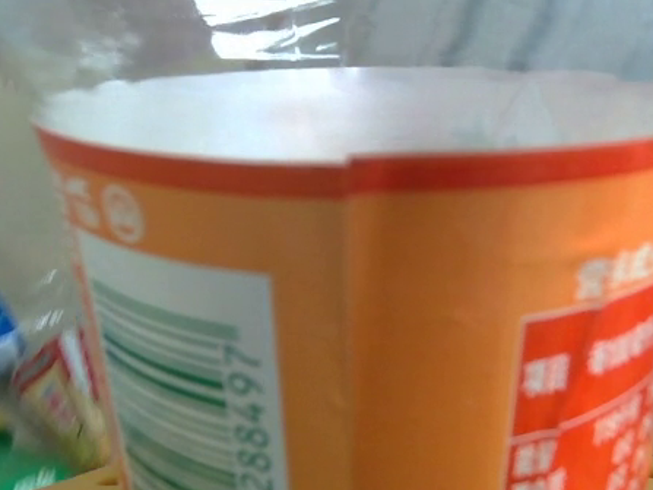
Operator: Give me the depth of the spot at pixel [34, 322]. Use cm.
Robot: 39.4 centimeters
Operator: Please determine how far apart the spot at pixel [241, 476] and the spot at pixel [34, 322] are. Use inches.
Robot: 15.5 inches
